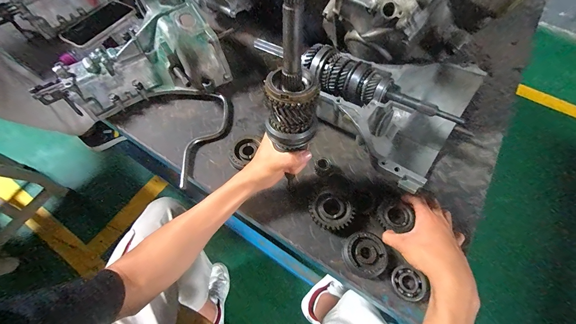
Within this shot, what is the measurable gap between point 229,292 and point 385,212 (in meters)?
0.824

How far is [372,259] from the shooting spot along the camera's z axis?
41.9cm

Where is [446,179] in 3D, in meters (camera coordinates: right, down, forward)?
(0.314, 0.034, 0.516)

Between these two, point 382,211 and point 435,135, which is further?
point 435,135

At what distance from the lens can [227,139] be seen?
1.813 feet

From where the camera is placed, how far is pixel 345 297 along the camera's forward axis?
57.4 cm

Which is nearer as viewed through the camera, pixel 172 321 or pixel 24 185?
pixel 172 321

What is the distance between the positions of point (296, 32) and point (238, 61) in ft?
1.734

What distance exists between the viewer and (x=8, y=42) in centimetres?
67.5

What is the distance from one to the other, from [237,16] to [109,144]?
28.66 inches

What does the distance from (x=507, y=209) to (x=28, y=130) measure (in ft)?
8.777

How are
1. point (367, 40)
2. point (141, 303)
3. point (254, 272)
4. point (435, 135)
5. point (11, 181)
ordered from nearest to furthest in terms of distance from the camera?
1. point (141, 303)
2. point (367, 40)
3. point (435, 135)
4. point (254, 272)
5. point (11, 181)

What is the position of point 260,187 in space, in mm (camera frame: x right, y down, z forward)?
(-44, 43, 427)

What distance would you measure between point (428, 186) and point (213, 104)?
1.586 feet

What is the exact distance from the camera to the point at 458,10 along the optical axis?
444 millimetres

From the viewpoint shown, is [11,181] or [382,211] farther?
[11,181]

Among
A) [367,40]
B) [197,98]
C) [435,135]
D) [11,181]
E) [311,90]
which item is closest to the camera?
[311,90]

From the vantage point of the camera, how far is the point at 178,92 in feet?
1.945

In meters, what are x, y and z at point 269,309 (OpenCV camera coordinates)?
(-0.068, 0.552, 0.972)

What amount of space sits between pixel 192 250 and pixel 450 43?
1.904ft

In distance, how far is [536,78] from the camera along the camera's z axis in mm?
2002

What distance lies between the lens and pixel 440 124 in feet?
1.768

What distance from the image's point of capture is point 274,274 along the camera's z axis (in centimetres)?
103.1
